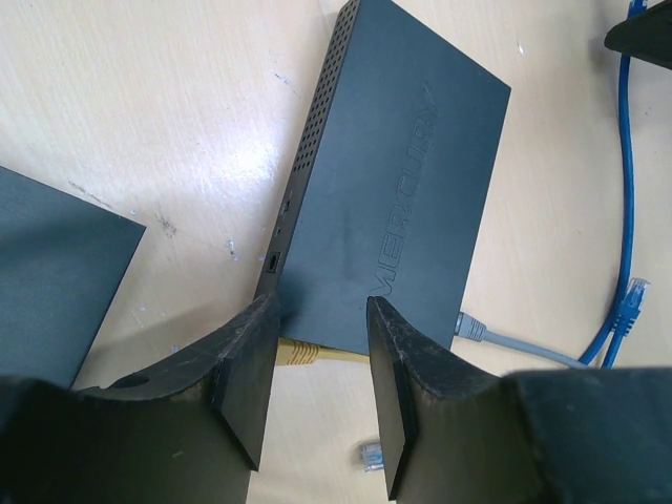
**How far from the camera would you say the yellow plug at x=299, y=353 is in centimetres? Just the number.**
18.1

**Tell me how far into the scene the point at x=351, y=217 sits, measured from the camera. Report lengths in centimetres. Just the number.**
17.7

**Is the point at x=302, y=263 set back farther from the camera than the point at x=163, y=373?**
yes

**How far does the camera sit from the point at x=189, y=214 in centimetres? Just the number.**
16.9

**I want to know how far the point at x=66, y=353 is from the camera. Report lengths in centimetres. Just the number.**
12.9

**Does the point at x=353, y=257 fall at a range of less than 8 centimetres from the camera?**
no

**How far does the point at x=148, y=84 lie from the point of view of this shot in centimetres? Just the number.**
16.1

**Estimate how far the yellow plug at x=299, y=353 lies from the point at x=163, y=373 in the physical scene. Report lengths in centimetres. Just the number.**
10.5

